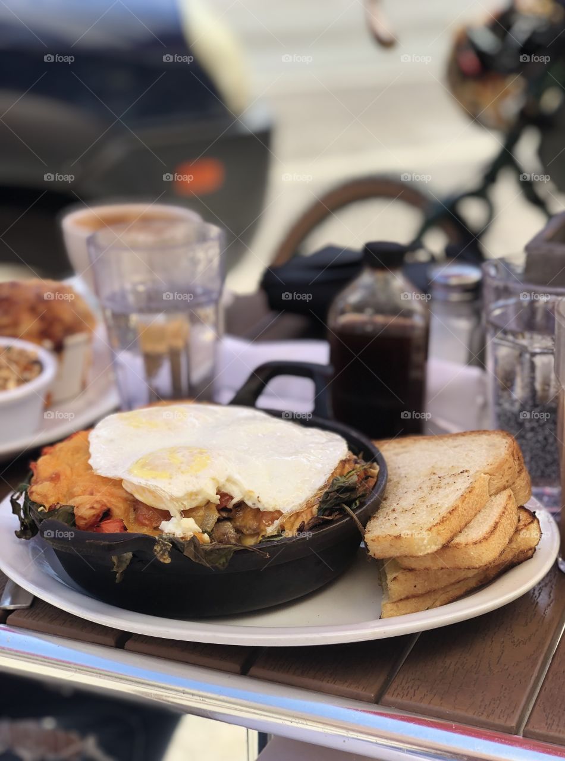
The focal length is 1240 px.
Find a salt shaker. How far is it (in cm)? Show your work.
Pixel: (455, 314)
Edge pixels: (453, 263), (459, 364)
Span in pixels = sqrt((459 - 453)**2 + (364 - 263)**2) = 101 px
Physical span ~ 7.3 cm
Depth = focal length * physical span / span in pixels = 1240 * 7.3 / 101 = 89.6 cm
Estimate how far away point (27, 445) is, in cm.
75.0
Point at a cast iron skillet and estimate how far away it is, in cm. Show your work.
Pixel: (245, 565)
Edge pixels: (96, 596), (385, 471)
Span in pixels = sqrt((385 - 96)**2 + (596 - 471)**2) = 315 px
Physical span ~ 14.1 cm
Depth = focal length * physical span / span in pixels = 1240 * 14.1 / 315 = 55.5 cm
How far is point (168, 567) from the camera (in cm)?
54.4
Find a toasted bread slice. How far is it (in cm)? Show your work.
Pixel: (466, 582)
Edge pixels: (380, 614), (540, 535)
Span in pixels = sqrt((540 - 380)**2 + (614 - 535)**2) = 178 px
Physical span ~ 8.3 cm
Depth = focal length * physical span / span in pixels = 1240 * 8.3 / 178 = 57.8 cm
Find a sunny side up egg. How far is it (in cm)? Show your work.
Pixel: (214, 456)
Edge pixels: (91, 450), (336, 464)
Span in pixels = sqrt((336 - 91)**2 + (464 - 450)**2) = 245 px
Physical span ~ 11.6 cm
Depth = focal length * physical span / span in pixels = 1240 * 11.6 / 245 = 58.7 cm
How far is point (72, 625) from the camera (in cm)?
58.0
